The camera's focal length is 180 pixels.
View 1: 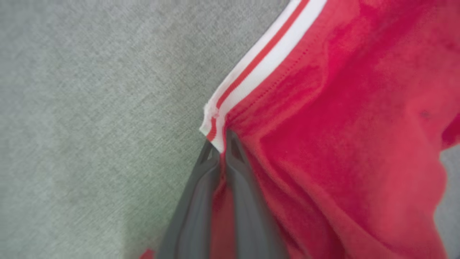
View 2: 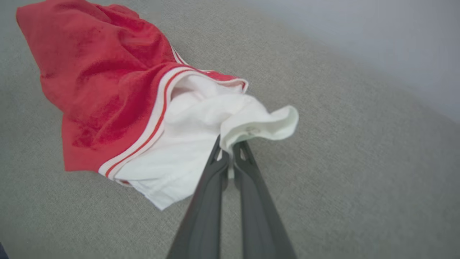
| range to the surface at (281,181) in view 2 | 186 millimetres |
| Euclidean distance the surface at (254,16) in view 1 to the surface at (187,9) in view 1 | 35 millimetres |
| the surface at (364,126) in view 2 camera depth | 215 millimetres |
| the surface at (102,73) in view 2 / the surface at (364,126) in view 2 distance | 307 millimetres |
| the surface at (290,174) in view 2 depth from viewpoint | 188 millimetres |
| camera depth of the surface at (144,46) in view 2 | 198 millimetres |
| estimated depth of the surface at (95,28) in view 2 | 173 millimetres |
